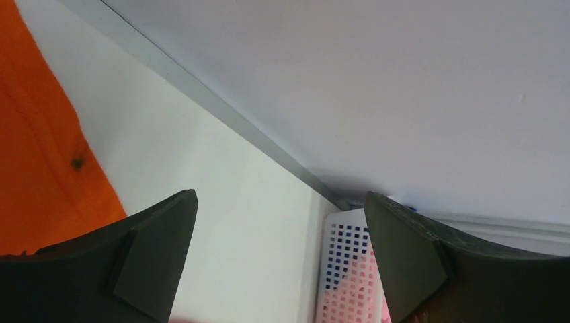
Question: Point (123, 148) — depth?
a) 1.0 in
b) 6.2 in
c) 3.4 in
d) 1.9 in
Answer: b

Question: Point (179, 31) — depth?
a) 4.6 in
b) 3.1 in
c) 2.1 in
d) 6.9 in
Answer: d

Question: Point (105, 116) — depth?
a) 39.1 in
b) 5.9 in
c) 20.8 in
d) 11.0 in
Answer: b

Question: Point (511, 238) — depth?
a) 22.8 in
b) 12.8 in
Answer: a

